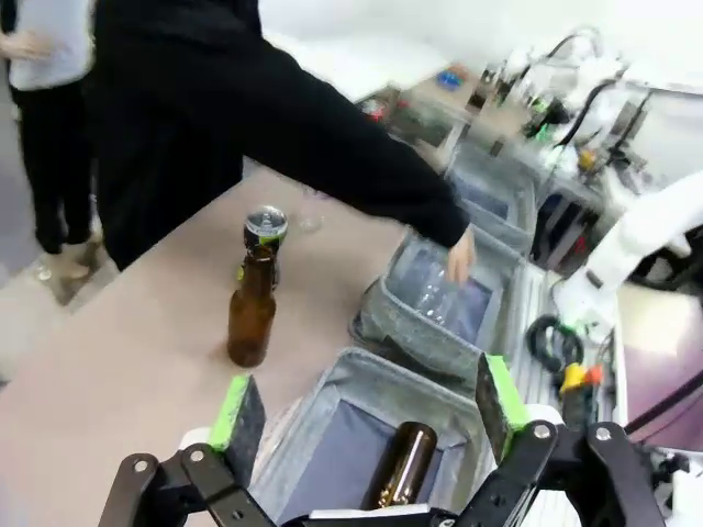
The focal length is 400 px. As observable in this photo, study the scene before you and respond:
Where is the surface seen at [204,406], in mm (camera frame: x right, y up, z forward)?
(-180, -168, 445)

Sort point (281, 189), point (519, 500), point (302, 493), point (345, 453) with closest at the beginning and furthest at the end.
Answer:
point (519, 500)
point (302, 493)
point (345, 453)
point (281, 189)

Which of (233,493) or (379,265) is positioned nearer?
(233,493)

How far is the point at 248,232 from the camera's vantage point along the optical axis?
506 millimetres

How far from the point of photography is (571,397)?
0.694m

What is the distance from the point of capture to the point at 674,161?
8.666 ft

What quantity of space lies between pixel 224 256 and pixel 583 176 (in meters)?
1.862

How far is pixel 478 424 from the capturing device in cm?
47.0

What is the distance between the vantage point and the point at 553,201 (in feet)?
7.285

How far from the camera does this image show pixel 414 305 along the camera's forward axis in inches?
25.46

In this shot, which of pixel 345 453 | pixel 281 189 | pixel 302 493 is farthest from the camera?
pixel 281 189

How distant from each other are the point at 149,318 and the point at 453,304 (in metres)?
0.485

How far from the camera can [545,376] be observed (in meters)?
0.812

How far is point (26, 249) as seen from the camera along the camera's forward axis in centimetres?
136.6

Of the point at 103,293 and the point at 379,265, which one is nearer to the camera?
the point at 103,293

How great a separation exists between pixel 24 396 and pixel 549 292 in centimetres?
116.2

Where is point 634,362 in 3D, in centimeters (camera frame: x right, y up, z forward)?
(72.9, -24.1, 83.0)

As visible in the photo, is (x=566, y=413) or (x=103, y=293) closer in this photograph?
(x=103, y=293)

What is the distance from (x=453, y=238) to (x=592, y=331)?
0.635 m

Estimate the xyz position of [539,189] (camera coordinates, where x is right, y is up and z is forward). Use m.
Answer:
(0.946, 0.405, 1.837)

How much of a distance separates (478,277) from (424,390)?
31.9cm

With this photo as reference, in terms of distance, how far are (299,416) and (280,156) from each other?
290 mm

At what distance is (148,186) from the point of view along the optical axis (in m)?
0.605
